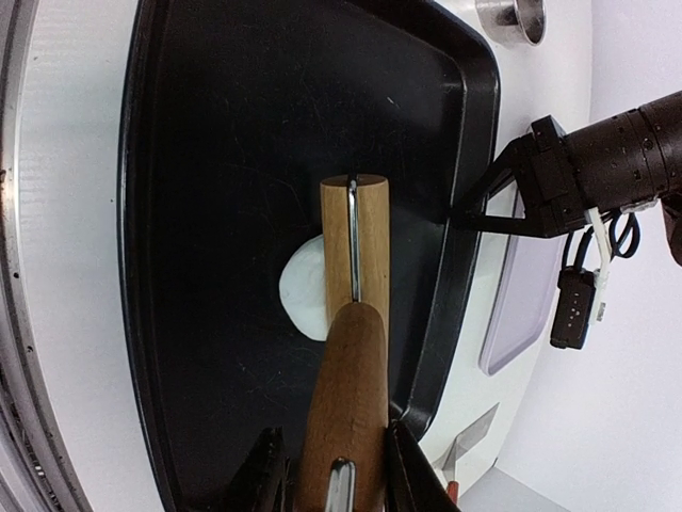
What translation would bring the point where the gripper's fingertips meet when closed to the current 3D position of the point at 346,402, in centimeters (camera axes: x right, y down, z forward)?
(0.4, -1.3, -0.1)

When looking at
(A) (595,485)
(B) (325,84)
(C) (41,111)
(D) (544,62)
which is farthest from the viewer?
(A) (595,485)

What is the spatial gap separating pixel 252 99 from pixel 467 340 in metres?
0.32

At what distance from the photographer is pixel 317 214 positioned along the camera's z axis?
19.2 centimetres

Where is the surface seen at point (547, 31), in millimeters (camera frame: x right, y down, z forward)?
(257, -270, 331)

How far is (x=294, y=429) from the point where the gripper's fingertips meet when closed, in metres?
0.15

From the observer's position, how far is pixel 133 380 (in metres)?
0.13

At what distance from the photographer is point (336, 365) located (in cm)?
10.8

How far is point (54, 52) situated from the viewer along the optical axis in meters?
0.09

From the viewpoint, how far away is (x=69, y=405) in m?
0.13

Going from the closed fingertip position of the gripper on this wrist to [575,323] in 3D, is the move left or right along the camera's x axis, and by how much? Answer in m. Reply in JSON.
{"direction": "right", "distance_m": 0.157}

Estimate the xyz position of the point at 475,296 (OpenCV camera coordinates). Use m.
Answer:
(0.140, 0.039, 0.342)

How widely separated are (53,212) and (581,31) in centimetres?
68.4

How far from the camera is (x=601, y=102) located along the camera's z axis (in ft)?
1.61

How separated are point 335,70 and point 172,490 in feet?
0.82

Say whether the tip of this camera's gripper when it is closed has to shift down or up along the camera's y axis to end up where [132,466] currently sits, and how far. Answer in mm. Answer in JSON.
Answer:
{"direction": "down", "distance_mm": 62}

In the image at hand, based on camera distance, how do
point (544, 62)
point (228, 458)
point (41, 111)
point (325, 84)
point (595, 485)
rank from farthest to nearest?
point (595, 485)
point (544, 62)
point (228, 458)
point (325, 84)
point (41, 111)

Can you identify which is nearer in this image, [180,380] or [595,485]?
[180,380]

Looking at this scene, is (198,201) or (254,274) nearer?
(198,201)

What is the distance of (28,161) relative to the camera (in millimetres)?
100

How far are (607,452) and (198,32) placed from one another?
2.780 feet

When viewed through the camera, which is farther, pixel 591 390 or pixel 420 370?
pixel 591 390

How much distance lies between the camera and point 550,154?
17.9 centimetres

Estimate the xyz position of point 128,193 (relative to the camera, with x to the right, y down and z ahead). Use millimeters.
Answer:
(-70, -21, 110)

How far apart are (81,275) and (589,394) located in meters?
0.77

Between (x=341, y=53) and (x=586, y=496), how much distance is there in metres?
0.88

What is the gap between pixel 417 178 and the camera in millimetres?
237
